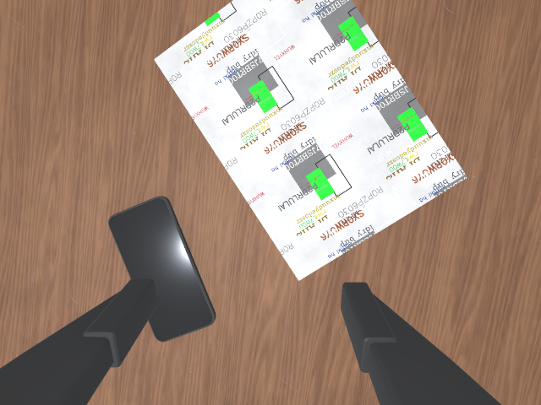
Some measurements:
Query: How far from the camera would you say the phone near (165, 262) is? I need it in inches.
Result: 13.0
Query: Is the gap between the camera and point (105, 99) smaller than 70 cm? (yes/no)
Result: yes
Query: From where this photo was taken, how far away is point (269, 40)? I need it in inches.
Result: 12.4
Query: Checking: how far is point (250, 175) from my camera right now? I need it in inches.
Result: 12.7
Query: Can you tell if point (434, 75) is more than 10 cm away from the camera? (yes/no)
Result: yes
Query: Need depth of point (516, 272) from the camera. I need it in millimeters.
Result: 306
